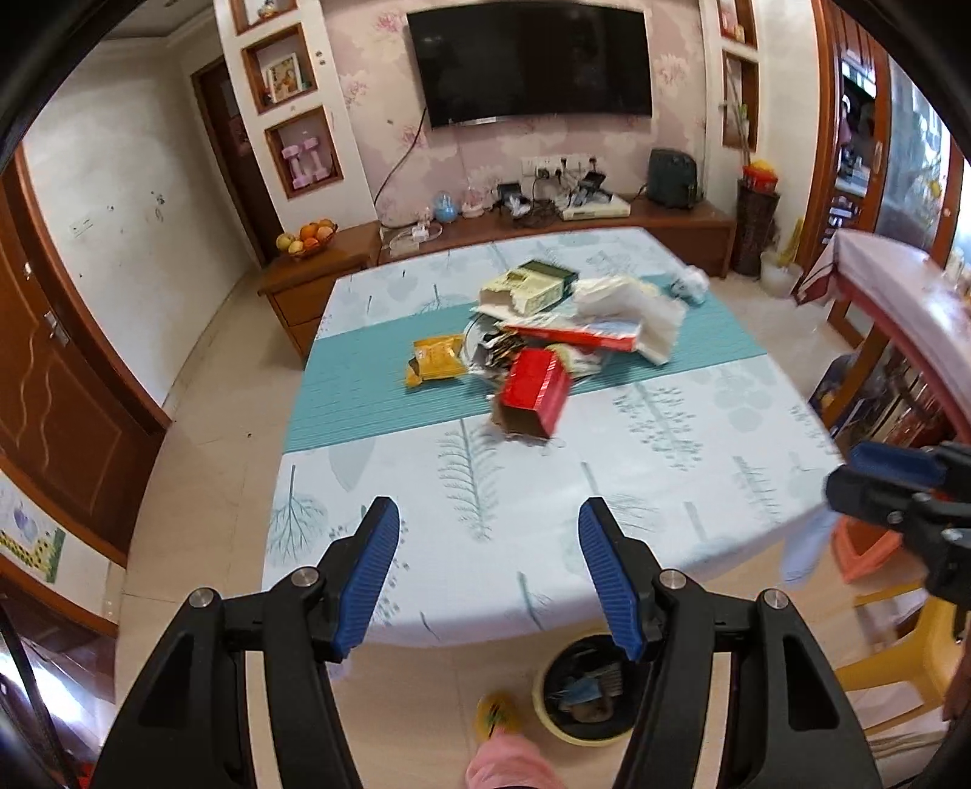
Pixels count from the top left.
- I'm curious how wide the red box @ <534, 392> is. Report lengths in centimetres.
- 6.7 cm
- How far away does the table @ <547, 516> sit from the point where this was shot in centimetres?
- 32.6 cm
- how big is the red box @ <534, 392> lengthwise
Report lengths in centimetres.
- 9.7 cm
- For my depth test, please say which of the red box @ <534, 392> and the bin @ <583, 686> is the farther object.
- the bin
